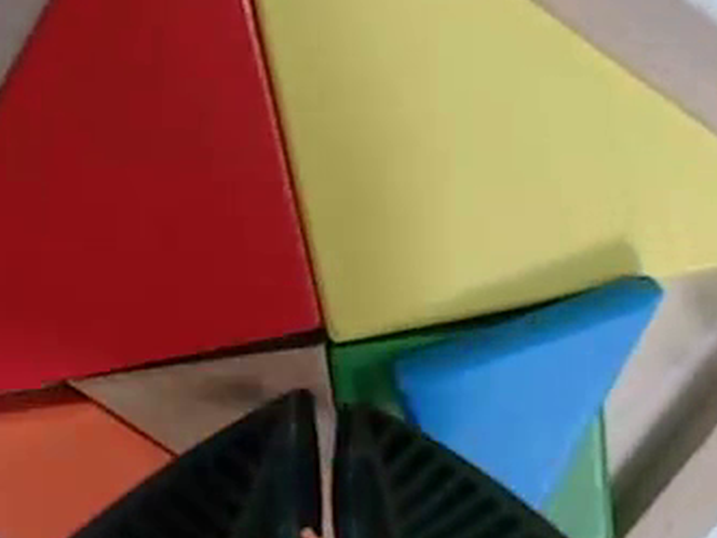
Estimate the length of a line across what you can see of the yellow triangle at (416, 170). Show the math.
True size ≈ 4.7 cm
Edges: (322, 302), (536, 4)
Size in pixels = sqrt((536 - 322)^2 + (302 - 4)^2) = 367 px
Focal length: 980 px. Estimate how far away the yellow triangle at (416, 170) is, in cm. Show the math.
Depth = focal length * true size / size in pixels = 980 * 4.7 / 367 = 12.6 cm
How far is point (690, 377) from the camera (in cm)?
14.3
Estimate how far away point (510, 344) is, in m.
0.13
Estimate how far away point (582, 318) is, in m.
0.13
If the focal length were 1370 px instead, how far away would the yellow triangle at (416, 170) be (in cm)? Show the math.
Depth = focal length * true size / size in pixels = 1370 * 4.7 / 367 = 17.5 cm
